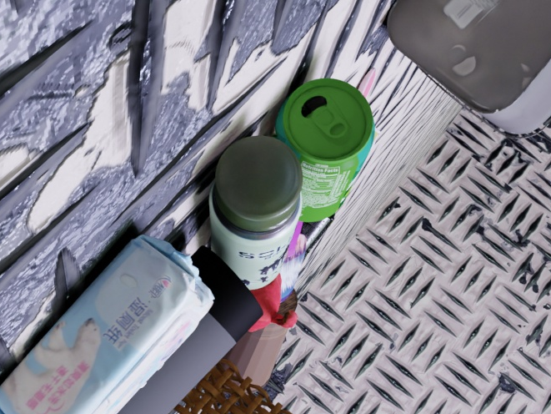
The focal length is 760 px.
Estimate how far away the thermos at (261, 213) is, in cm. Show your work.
Edge pixels: (257, 135), (252, 291)
True size parallel to the image plane ≈ 13.6 cm
Apparent size = √((257 − 252)² + (291 − 135)²) = 156 px
Depth = focal length × true size ÷ apparent size = 760 × 13.6 ÷ 156 = 66.3 cm
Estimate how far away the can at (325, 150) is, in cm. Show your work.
Edge pixels: (320, 78), (320, 220)
True size parallel to the image plane ≈ 12.7 cm
Apparent size = 220 − 78 = 142 px
Depth = focal length × true size ÷ apparent size = 760 × 12.7 ÷ 142 = 68.0 cm
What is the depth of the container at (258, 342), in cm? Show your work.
Edge pixels: (297, 295), (232, 365)
True size parallel to the image plane ≈ 14.3 cm
Apparent size = √((297 − 232)² + (365 − 295)²) = 96 px
Depth = focal length × true size ÷ apparent size = 760 × 14.3 ÷ 96 = 113.2 cm
